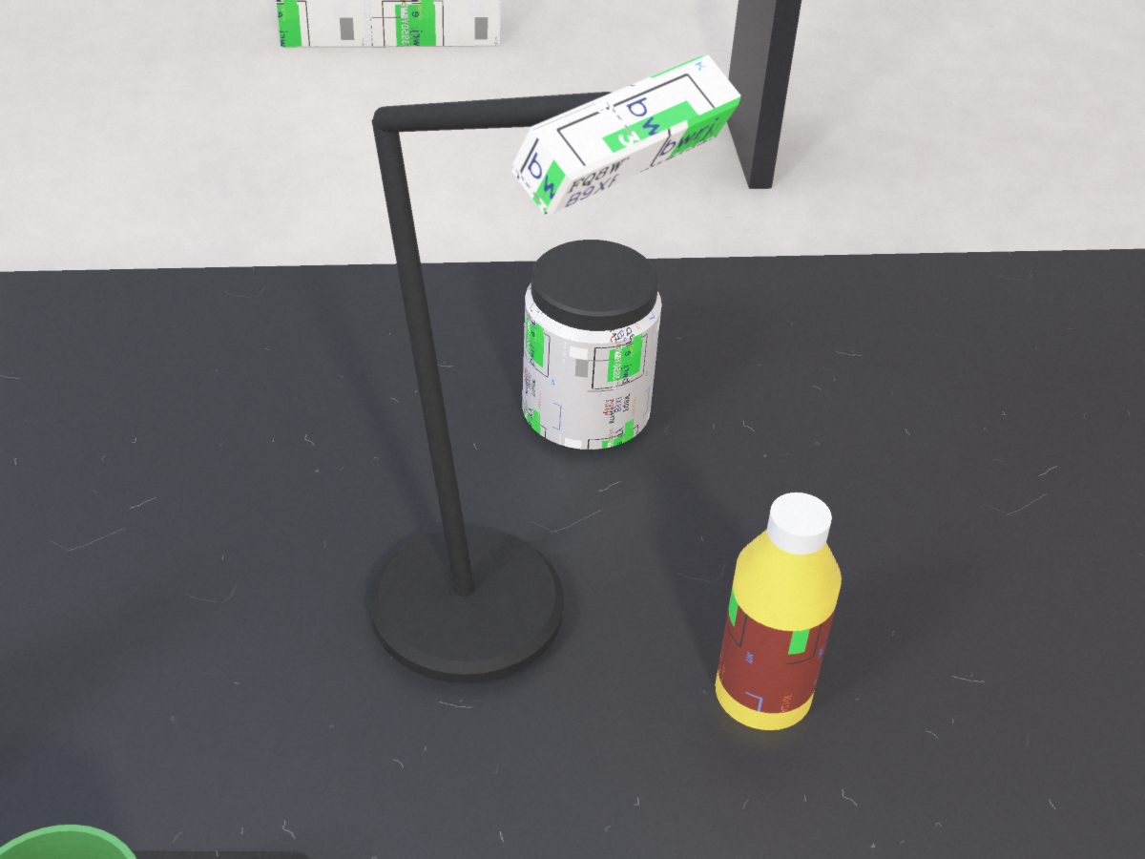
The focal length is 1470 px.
the surface at (630, 604) to the bottle at (780, 617) dist (centimeters): 14.3
the jar at (590, 344) to the surface at (773, 652) dist (centimeters): 23.3
the surface at (835, 701) to the surface at (501, 714) dist (centimeters): 18.5
the surface at (832, 283) to the surface at (519, 295) dist (centimeters): 23.6
the bottle at (780, 617) distance from viewpoint (centimeters): 73.9
the jar at (590, 344) depth from viewpoint (centimeters): 89.2
camera range to the surface at (501, 714) (centimeters): 80.1
